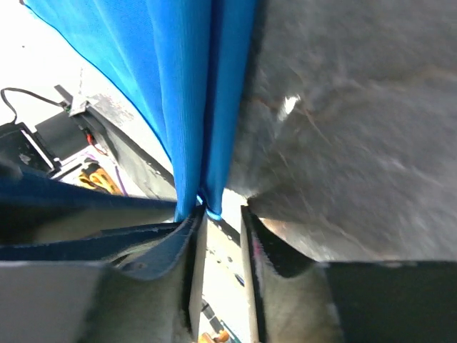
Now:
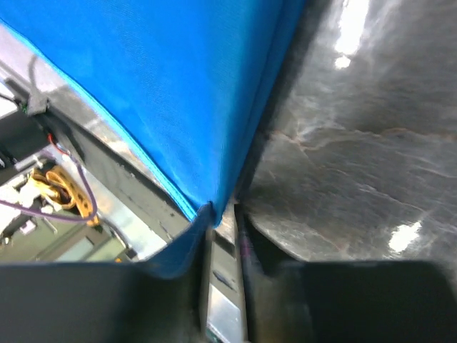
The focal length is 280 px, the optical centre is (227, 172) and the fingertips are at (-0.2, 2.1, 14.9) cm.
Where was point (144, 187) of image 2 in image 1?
[168, 184]
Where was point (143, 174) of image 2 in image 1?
[167, 170]
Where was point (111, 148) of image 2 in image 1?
[138, 146]
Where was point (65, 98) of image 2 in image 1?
[99, 98]
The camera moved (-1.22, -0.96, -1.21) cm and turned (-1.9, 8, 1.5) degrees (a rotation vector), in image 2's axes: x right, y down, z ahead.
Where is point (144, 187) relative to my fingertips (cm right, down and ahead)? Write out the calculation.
Match in image 1: (168, 184)
Lens distortion: small
Corrected for the turn = (168, 184) rotated by (1.9, -8, -1.5) degrees = (126, 177)
Shift in x = 126 − 144 = -18 px
Pixels from centre = 126 − 227 = -101 px
Depth = (focal length × move right − pixels from centre × move ahead) ÷ shift = (280 × (-1.22) − (-101) × (-1.21)) ÷ (-18) = (-341.6 − 122.21) ÷ (-18) = -463.81 ÷ (-18) = 25.8 cm
Right of the camera = (x − centre x) × depth ÷ focal length = (144 − 227) × 25.8 ÷ 280 = -7.6 cm
Down from the camera = (y − centre y) × depth ÷ focal length = (187 − 172) × 25.8 ÷ 280 = 1.4 cm
From the fingertips = (right, down, depth) − fingertips = (-7.6, 1.4, 25.8) − (-0.2, 2.1, 14.9) = (-7.4, -0.7, 10.9) cm
Between the fingers? no
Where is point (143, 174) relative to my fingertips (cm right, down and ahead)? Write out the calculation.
Match in image 1: (167, 170)
Lens distortion: small
Corrected for the turn = (167, 170) rotated by (1.9, -8, -1.5) degrees = (124, 163)
Shift in x = 124 − 143 = -19 px
Pixels from centre = 124 − 227 = -103 px
Depth = (focal length × move right − pixels from centre × move ahead) ÷ shift = (280 × (-1.22) − (-103) × (-1.21)) ÷ (-19) = (-341.6 − 124.63) ÷ (-19) = -466.23 ÷ (-19) = 24.5 cm
Right of the camera = (x − centre x) × depth ÷ focal length = (143 − 227) × 24.5 ÷ 280 = -7.3 cm
Down from the camera = (y − centre y) × depth ÷ focal length = (174 − 172) × 24.5 ÷ 280 = 0.2 cm
From the fingertips = (right, down, depth) − fingertips = (-7.3, 0.2, 24.5) − (-0.2, 2.1, 14.9) = (-7.1, -1.9, 9.6) cm
Between the fingers? no
